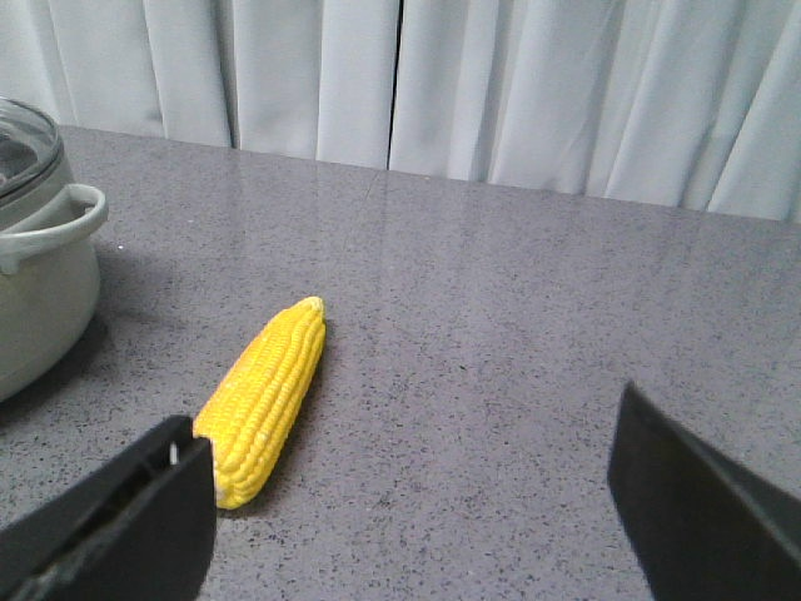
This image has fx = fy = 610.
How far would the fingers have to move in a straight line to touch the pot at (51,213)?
31.9 centimeters.

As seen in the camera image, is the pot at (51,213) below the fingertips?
No.

